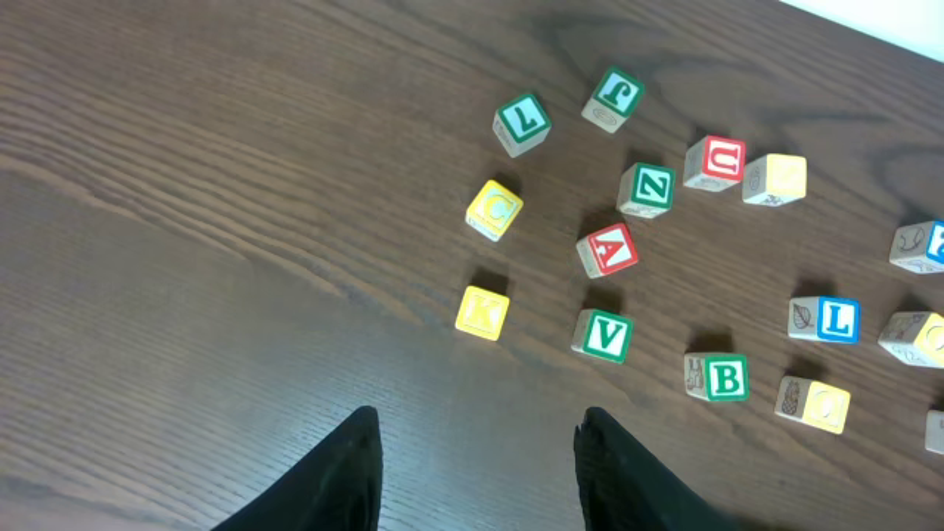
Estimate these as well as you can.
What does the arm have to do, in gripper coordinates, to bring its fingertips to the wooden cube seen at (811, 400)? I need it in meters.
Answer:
The fingertips will meet the wooden cube seen at (811, 400) after a gripper-frame move of 0.23 meters right, 0.16 meters down and 0.18 meters forward.
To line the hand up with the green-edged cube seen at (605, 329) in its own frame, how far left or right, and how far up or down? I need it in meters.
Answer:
In the gripper's frame, pointing the fingers straight at the green-edged cube seen at (605, 329) calls for a shift of 0.09 meters right and 0.11 meters down.
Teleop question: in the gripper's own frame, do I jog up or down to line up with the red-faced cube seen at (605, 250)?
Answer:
To aim directly at the red-faced cube seen at (605, 250), the end effector must shift, in its own frame, down.
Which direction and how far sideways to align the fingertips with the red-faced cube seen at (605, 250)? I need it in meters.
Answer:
0.09 meters right to line up with the red-faced cube seen at (605, 250).
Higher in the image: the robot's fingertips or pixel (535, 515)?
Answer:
The robot's fingertips are higher in the image.
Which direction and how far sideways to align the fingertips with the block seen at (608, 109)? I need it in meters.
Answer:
0.10 meters right to line up with the block seen at (608, 109).
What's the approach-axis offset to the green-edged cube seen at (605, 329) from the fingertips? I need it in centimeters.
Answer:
It's 20 centimeters.
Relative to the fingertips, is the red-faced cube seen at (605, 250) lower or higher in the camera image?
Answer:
The red-faced cube seen at (605, 250) is higher in the camera image.
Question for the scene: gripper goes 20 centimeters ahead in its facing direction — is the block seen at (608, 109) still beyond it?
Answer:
Yep.
